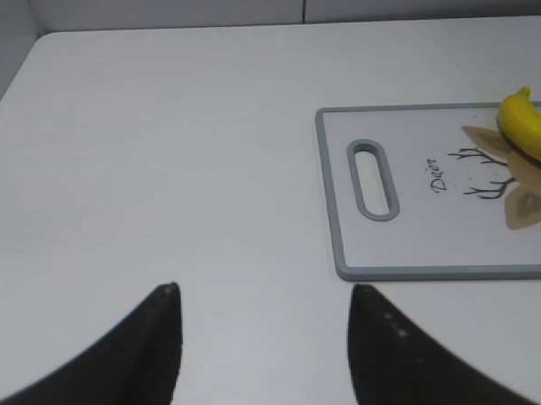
- In the camera view, which side of the banana at (518, 116), left or right, faces away from the gripper?
- right
- For the board at (462, 193) to come early in a sideways sweep across the picture, which side should the sweep start on, left or right?
- right
